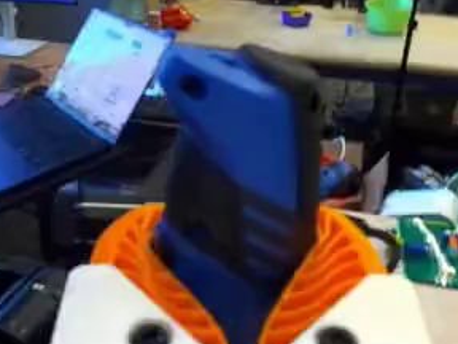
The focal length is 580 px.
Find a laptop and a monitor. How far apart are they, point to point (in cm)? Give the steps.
Laptop: pixel (53, 129), depth: about 112.7 cm
Monitor: pixel (107, 72), depth: about 115.3 cm
Gap in the image plane: about 15.3 cm
Depth gap = 115.3 - 112.7 = 2.6 cm
Total distance = sqrt(gap in the image plane^2 + depth gap^2) = sqrt(15.3^2 + 2.6^2) = 15.5 cm
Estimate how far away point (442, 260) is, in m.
0.801
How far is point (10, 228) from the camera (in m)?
2.453
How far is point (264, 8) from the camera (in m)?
3.133
